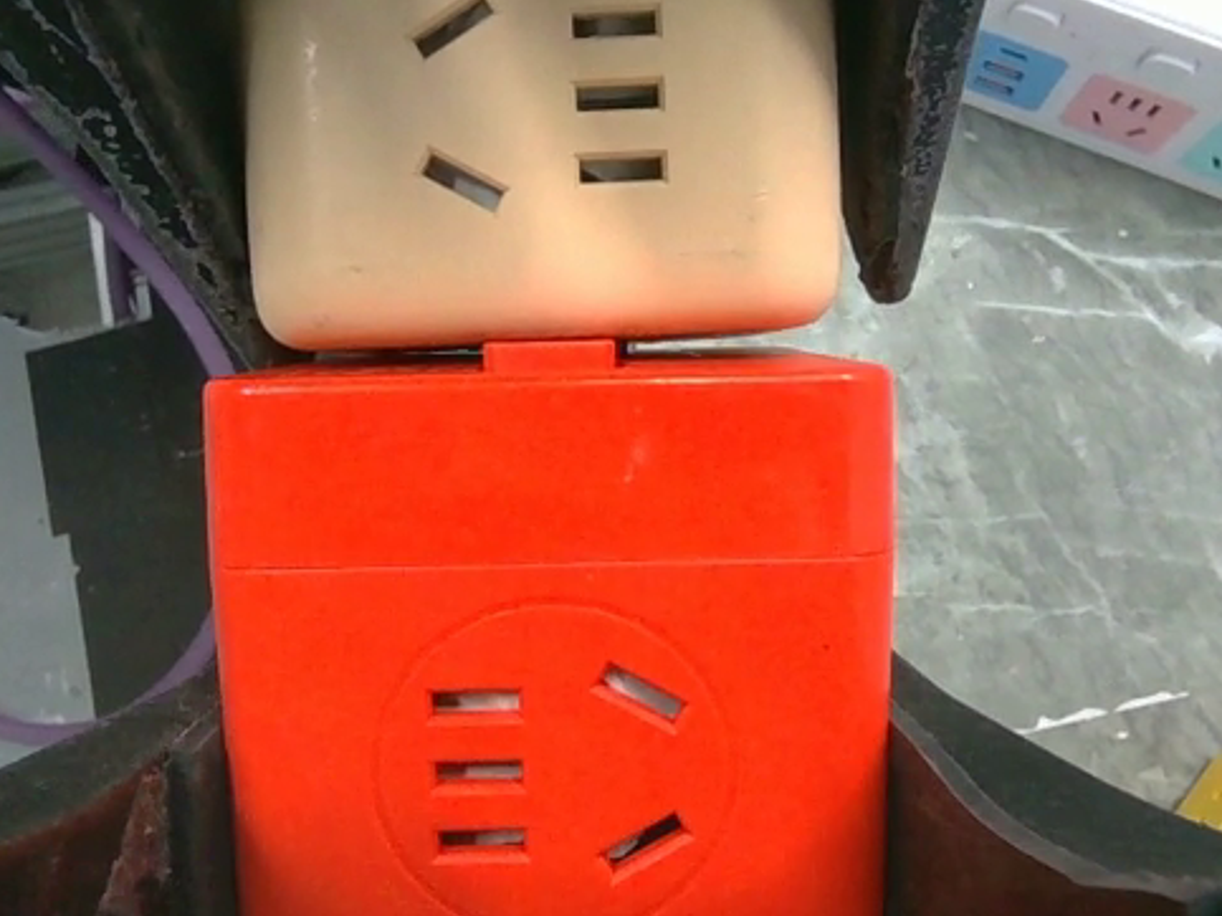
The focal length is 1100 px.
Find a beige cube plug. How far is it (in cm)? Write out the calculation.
Location: (542, 79)
Endpoints: (249, 121), (833, 98)
Span in the image = √((833 − 249)² + (121 − 98)²) = 584 px
Physical span ≈ 5.3 cm
Depth = focal length × physical span ÷ span in the image = 1100 × 5.3 ÷ 584 = 10.0 cm
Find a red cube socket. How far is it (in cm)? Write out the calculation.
Location: (550, 540)
Endpoints: (227, 692), (887, 670)
Span in the image = √((887 − 227)² + (692 − 670)²) = 660 px
Physical span ≈ 5.7 cm
Depth = focal length × physical span ÷ span in the image = 1100 × 5.7 ÷ 660 = 9.5 cm
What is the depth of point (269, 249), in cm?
10.0
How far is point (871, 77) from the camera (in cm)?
10.2
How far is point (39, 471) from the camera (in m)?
0.365
